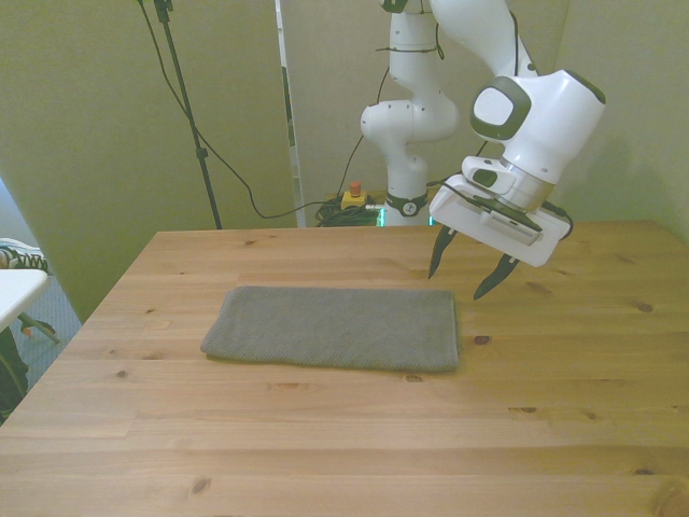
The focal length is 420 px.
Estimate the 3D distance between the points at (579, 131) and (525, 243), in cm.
17.4
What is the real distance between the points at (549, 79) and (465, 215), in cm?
21.0
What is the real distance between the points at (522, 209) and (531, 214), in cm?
2.0
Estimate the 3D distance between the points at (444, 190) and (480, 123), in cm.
10.9
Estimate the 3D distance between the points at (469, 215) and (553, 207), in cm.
12.2
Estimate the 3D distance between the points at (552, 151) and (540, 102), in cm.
6.7
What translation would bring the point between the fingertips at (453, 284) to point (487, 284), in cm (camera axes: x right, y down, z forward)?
4.9, -0.1, -2.2
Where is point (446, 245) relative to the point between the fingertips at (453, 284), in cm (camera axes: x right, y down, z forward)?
-2.2, -6.6, -4.0
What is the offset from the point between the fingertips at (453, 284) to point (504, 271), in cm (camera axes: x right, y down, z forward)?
7.1, -2.3, -3.6
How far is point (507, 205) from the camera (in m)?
0.612
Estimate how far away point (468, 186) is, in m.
0.613
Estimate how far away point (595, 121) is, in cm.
54.6
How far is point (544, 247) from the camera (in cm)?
64.2
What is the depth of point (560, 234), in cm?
63.0
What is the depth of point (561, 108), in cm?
54.1
